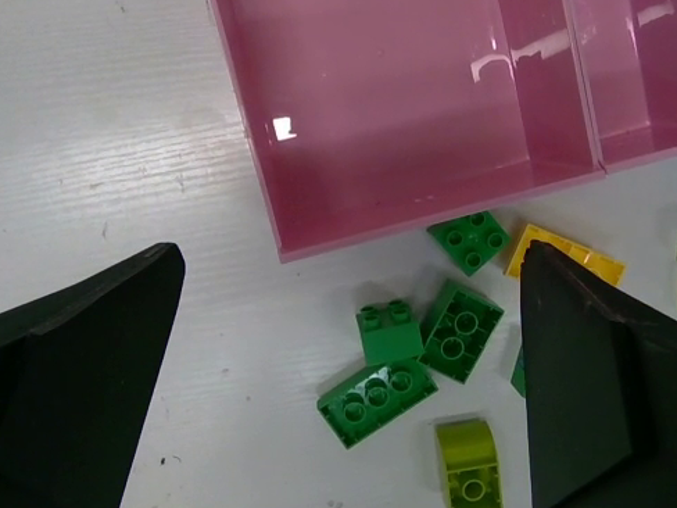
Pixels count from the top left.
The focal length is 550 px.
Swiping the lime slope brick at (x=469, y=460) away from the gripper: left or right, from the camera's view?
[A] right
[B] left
A
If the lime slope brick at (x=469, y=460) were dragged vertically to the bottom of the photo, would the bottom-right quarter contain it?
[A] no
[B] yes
B
